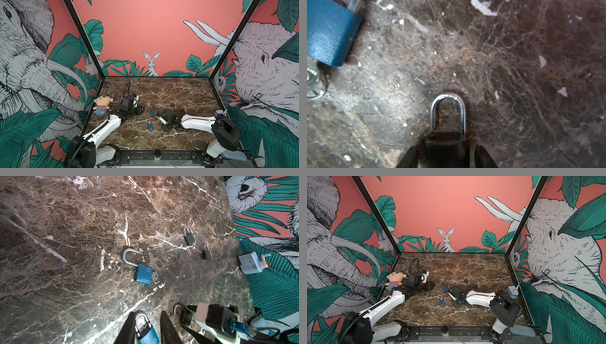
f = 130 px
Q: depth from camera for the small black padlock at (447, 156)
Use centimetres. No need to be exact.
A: around 9 centimeters
